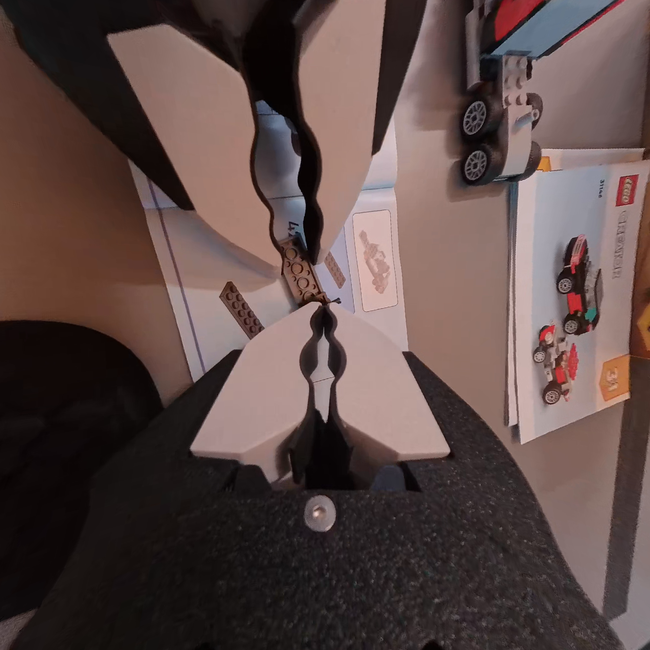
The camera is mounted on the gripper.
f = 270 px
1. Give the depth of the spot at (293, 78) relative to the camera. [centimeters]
approx. 7.4 cm
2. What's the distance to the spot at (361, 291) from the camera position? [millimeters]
approx. 159 mm
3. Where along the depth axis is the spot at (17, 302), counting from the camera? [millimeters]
approx. 114 mm
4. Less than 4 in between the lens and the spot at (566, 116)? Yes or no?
no
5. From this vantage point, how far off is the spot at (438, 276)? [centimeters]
approx. 17.3 cm
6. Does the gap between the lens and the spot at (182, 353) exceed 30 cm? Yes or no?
no
